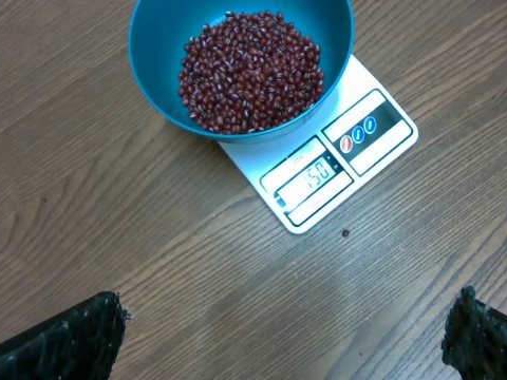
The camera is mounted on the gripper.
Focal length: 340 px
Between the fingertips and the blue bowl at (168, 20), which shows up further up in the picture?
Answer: the blue bowl at (168, 20)
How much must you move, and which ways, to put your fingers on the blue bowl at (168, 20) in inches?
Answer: left: 4.1 in; up: 3.0 in; forward: 9.9 in
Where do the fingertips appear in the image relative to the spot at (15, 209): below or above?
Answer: below
